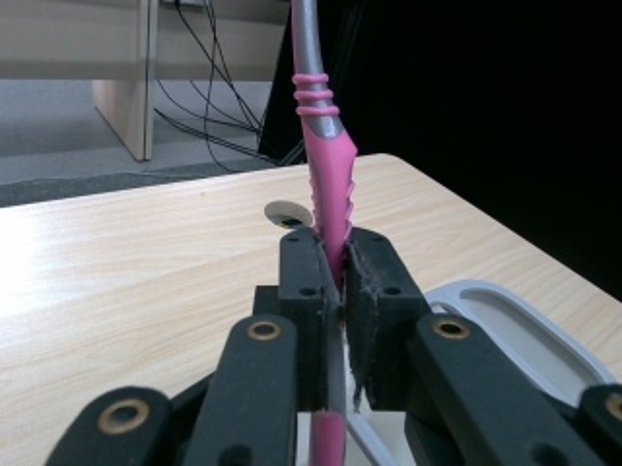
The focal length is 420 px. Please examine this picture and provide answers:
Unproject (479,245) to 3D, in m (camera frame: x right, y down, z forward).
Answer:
(0.181, 0.014, 0.461)

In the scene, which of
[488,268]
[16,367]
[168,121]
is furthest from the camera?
[168,121]

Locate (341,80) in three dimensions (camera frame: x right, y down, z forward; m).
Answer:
(0.091, -0.465, 1.286)

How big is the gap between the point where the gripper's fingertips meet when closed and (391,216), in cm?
36.4

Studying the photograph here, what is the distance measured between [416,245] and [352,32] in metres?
0.982

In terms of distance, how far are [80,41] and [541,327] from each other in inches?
59.53

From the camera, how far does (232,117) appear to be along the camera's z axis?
82.20 inches

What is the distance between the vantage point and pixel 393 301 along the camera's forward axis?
0.249 feet

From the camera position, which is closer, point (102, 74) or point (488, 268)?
point (488, 268)

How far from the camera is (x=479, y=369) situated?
61mm

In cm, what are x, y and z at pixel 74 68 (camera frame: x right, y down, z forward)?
(-75.6, -52.6, 131.8)

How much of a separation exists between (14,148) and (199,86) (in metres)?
0.838

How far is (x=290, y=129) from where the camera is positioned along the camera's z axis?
5.390 feet

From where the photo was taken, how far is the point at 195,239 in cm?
35.1

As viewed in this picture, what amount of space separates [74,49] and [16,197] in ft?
1.641

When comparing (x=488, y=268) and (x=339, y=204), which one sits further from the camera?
(x=488, y=268)

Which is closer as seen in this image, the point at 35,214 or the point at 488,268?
the point at 35,214

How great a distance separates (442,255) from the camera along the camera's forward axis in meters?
0.429

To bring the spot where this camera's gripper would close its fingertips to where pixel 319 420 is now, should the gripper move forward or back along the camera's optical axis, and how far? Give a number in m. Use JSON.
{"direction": "back", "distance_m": 0.022}

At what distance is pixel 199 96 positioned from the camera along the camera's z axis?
6.602 feet

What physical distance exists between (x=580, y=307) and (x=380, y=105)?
93.9 centimetres

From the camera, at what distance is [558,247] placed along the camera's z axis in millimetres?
905

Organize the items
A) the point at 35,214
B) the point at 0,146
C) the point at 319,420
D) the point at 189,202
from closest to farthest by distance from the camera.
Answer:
the point at 319,420, the point at 35,214, the point at 189,202, the point at 0,146

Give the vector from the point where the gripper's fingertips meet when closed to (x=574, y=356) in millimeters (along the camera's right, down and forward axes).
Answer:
(103, 44, 64)

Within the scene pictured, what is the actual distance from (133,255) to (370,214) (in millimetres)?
247

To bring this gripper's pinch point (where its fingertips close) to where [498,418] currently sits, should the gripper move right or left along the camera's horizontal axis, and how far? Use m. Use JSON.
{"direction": "right", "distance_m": 0.017}

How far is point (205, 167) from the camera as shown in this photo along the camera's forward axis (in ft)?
5.584
